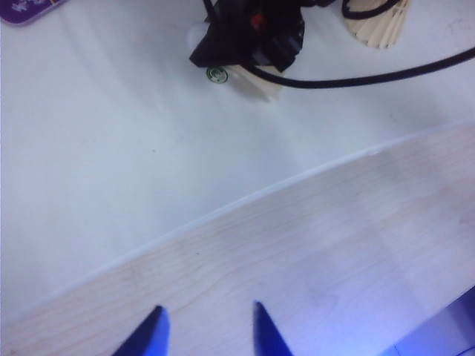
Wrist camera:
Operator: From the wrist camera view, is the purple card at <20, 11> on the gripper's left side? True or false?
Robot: true
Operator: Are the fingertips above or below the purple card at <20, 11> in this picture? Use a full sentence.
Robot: In the picture, the fingertips are below the purple card at <20, 11>.
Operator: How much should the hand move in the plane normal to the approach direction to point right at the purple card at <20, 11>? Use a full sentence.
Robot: To center the purple card at <20, 11> on the tool axis, the gripper moves 154 mm left and 68 mm up.
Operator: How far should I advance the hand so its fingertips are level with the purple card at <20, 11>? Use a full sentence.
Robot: Projected onto the approach axis, the distance from the fingertips to the purple card at <20, 11> comes to 205 mm.
